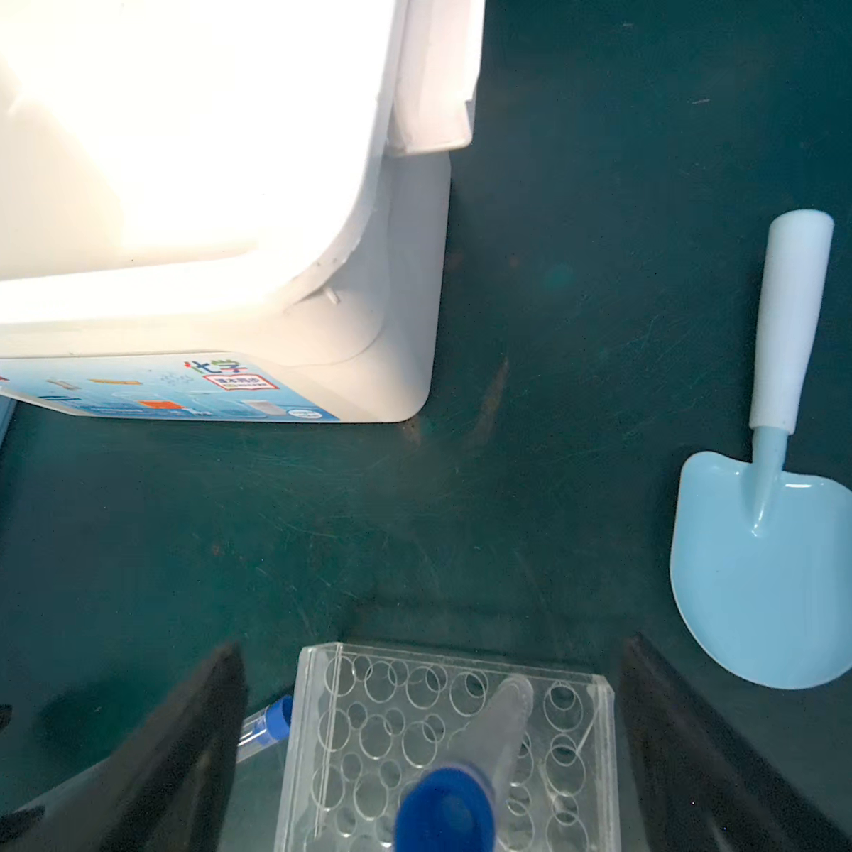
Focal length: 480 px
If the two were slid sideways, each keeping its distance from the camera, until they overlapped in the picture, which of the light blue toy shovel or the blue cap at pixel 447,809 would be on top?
the blue cap
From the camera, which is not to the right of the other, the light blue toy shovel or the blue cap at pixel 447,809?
the blue cap
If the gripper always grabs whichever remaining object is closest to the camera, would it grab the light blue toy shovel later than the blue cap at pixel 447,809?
yes
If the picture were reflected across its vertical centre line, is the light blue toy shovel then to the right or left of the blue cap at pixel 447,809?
left
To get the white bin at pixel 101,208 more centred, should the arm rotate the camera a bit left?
yes
